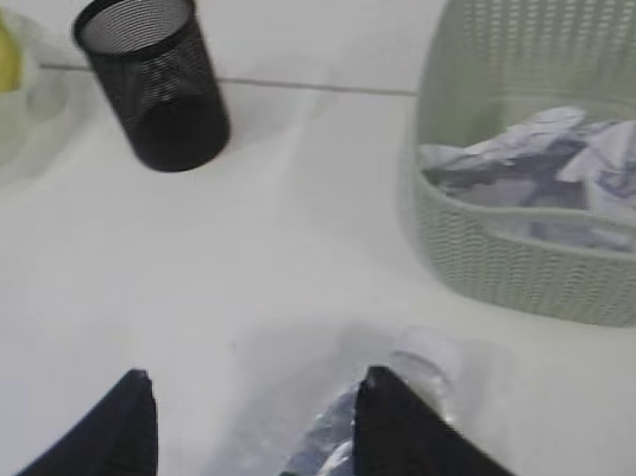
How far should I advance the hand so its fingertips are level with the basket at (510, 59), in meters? 0.314
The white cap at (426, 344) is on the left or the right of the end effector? right
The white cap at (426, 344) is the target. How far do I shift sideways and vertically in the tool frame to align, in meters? 0.083 to the right, 0.074 down
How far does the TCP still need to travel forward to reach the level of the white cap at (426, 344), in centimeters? 12.9
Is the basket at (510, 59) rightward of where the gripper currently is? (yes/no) Yes.
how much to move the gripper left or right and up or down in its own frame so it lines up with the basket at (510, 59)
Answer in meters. 0.181 to the right, 0.034 up
